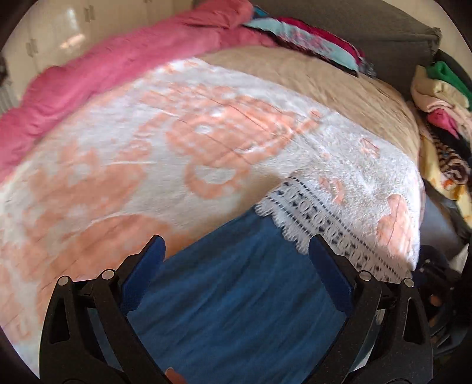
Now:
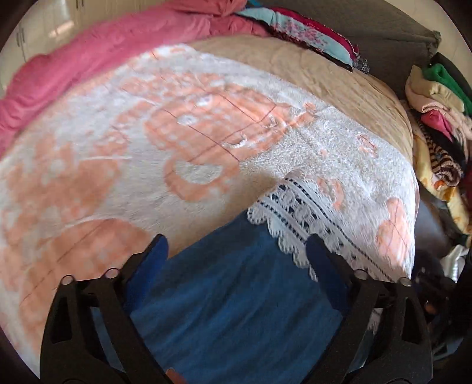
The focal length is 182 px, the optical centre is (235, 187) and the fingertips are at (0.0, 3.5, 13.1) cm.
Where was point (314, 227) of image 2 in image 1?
[315, 218]
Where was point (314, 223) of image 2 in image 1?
[315, 215]
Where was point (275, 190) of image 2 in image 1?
[280, 186]
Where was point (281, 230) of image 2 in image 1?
[286, 221]
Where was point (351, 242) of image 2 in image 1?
[350, 232]
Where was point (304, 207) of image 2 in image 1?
[306, 201]
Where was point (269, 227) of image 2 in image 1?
[275, 218]
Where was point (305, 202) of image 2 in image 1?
[306, 196]
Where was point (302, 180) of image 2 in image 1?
[303, 178]
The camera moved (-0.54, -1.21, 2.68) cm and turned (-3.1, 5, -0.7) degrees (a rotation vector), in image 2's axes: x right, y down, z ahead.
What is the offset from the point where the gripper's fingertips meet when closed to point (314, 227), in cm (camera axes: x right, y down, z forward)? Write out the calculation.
In image 1: (315, 218)
Lens distortion: small
Without the rotation = (315, 218) rotated by (3.1, -5, 0.7) degrees = (296, 208)
Shift in y = 208 - 227 = -19 px
Pixels from centre = 208 - 187 = 21 px
Depth = (focal length · move down - pixels from centre · move ahead) / shift = (182 · (-1.21) - 21 · 2.68) / (-19) = (-220.22 - 56.28) / (-19) = -276.5 / (-19) = 14.6 cm
Right of the camera ≈ 6.9 cm
Down from the camera ≈ 3.4 cm
Offset = (right, down, depth) - fingertips = (6.9, 3.4, 14.6) - (0.0, 3.5, 13.1) = (6.9, -0.1, 1.5) cm
Between the fingers? no
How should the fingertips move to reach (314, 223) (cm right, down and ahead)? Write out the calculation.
In image 1: (315, 215)
Lens distortion: small
Without the rotation = (315, 215) rotated by (3.1, -5, 0.7) degrees = (296, 205)
Shift in x = 296 - 314 = -18 px
Pixels from centre = 296 - 235 = 61 px
Depth = (focal length · move right - pixels from centre · move ahead) / shift = (182 · (-0.54) - 61 · 2.68) / (-18) = (-98.28 - 163.48) / (-18) = -261.76 / (-18) = 14.5 cm
Right of the camera ≈ 6.8 cm
Down from the camera ≈ 3.1 cm
Offset = (right, down, depth) - fingertips = (6.8, 3.1, 14.5) - (0.0, 3.5, 13.1) = (6.8, -0.4, 1.4) cm
Between the fingers? no
